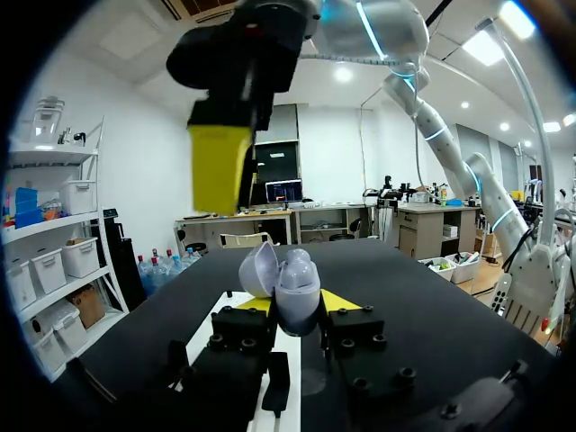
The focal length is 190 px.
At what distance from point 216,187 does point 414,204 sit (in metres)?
2.371

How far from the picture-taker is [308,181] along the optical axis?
115.22 inches

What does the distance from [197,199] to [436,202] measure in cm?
272.8

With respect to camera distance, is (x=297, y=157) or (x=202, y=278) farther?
(x=297, y=157)

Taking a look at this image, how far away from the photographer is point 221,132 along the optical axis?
63 millimetres

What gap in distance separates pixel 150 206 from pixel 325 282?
93.48 inches

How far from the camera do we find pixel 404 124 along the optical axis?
100.47 inches

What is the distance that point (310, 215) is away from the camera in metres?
2.675

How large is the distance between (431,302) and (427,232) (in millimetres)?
1642

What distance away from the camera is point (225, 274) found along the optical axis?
467 mm

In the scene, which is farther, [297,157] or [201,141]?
[297,157]

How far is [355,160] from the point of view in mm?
2839

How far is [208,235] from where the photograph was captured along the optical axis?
2.842 meters

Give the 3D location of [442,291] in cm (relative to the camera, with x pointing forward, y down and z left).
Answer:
(27.3, 14.1, -28.7)

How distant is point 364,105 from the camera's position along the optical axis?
269.1cm

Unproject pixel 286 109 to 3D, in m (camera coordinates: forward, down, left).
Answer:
(2.843, -1.887, 0.172)

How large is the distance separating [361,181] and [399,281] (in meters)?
2.737

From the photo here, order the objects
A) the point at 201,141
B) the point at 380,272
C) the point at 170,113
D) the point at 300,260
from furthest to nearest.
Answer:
the point at 170,113, the point at 380,272, the point at 300,260, the point at 201,141

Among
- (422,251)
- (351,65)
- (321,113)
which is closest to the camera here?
(422,251)

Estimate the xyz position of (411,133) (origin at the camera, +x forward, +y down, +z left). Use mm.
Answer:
(2557, -1472, -1961)

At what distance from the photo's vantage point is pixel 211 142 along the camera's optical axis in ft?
0.212

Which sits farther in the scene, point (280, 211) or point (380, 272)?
point (280, 211)

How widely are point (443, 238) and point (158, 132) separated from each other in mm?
3721
